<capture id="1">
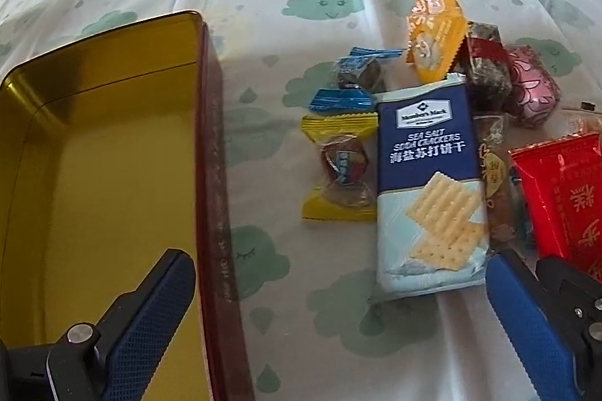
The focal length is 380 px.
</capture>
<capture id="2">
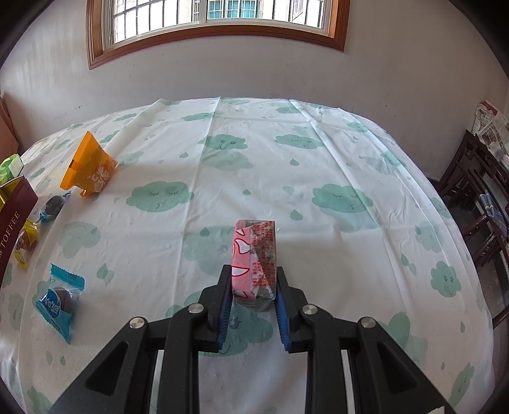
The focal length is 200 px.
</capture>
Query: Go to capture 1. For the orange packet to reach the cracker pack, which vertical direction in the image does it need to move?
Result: Down
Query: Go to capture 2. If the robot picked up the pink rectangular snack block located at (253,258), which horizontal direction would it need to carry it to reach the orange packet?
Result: Left
